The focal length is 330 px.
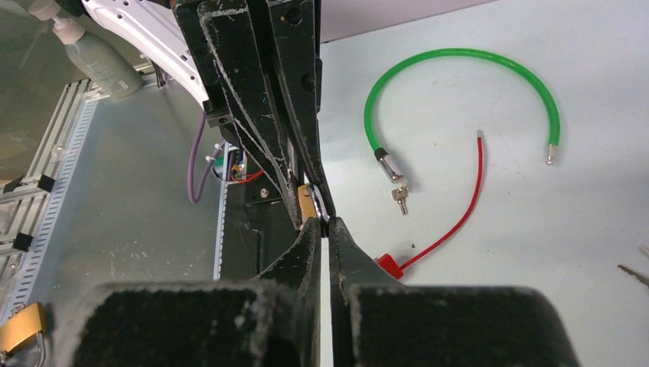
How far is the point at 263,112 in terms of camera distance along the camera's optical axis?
169 millimetres

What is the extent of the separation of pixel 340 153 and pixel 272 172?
1.088ft

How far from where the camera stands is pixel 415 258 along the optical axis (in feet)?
1.385

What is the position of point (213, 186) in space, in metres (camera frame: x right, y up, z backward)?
(-0.193, -0.002, -0.560)

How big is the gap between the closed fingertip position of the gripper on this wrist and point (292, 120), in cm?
6.1

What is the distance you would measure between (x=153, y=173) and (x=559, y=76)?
0.707 m

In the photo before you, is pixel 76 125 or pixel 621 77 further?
pixel 76 125

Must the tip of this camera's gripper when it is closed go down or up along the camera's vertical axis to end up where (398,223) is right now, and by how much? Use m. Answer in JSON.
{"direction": "down", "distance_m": 0.037}

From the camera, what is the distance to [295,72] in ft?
0.541

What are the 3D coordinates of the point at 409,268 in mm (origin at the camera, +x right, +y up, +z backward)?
(106, -109, -425)

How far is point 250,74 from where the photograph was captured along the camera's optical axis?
159 mm

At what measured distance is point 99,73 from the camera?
0.669m

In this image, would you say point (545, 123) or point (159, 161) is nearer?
point (545, 123)

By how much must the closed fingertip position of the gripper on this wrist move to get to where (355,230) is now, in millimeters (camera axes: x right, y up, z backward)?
(41, -48, -318)

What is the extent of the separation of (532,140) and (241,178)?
449mm

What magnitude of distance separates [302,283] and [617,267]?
457 mm

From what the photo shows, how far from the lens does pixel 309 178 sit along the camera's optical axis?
187 millimetres

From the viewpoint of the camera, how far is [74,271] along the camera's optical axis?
1.785 ft

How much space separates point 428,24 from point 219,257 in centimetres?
56.7

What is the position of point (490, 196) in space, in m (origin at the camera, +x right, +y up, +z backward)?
(0.222, -0.015, -0.446)

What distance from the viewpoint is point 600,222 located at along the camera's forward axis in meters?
0.399

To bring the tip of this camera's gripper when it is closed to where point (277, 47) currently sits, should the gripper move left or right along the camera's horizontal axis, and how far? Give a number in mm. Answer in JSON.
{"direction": "left", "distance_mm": 23}

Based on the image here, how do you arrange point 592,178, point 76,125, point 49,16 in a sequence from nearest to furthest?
point 592,178 → point 49,16 → point 76,125

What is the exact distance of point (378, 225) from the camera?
1.519 ft

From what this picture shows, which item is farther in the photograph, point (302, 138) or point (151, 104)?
point (151, 104)

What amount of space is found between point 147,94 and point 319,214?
2.323 feet

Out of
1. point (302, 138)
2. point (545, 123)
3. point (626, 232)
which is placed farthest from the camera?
point (545, 123)
